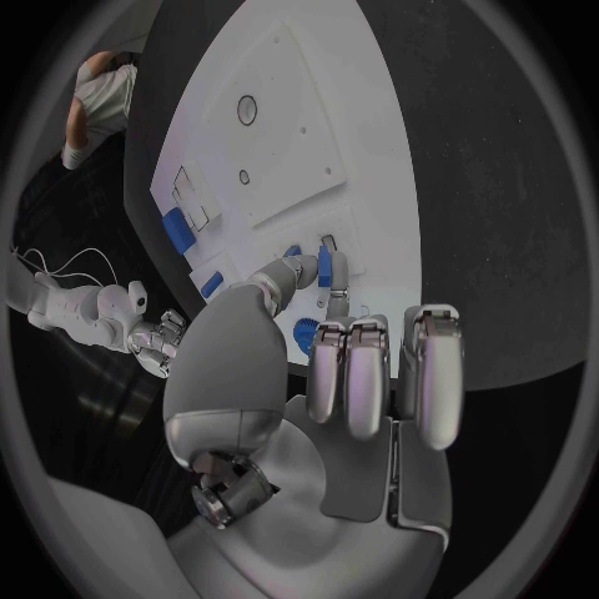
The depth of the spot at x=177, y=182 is 167 millimeters.
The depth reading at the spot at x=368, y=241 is 137 millimeters.
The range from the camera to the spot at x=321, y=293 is 194 millimeters.
